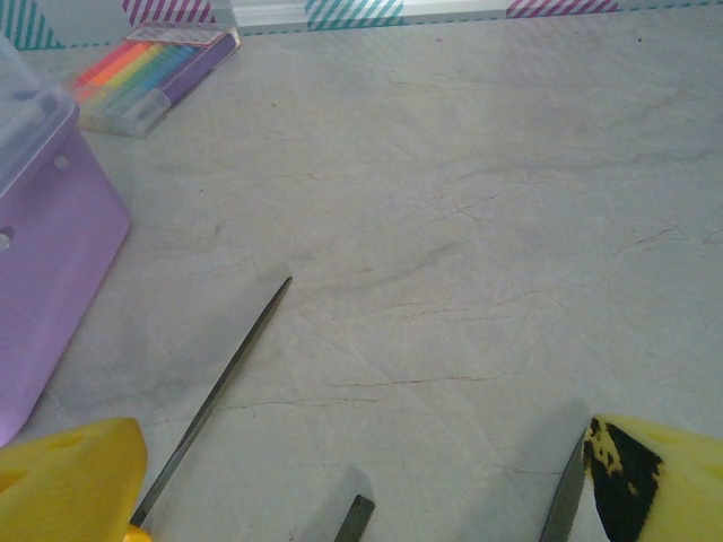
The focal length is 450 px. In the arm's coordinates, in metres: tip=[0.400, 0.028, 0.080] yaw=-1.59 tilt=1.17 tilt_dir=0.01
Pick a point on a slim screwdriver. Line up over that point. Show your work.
Slim screwdriver: at (220, 390)
Spot straight below the gripper: (381, 514)
Offset right in the image ≈ -0.062 m
Offset up in the image ≈ 0.046 m
Image right, in the arm's axes = (cos(yaw), sin(yaw)) = (cos(-1.59), sin(-1.59)) = (-0.019, -1.000)
Image up, in the arm's axes = (-sin(yaw), cos(yaw)) = (1.000, -0.019)
Move = offset right × image right + offset up × image up = -0.062 × (-0.019, -1.000) + 0.046 × (1.000, -0.019) = (0.047, 0.061) m
Goal = tip + move = (0.400, 0.028) + (0.047, 0.061) = (0.447, 0.089) m
Distance to move = √(0.047² + 0.061²) = 0.077 m
Already lined up (within 0.02 m)? 0.077 ≥ 0.02, so no
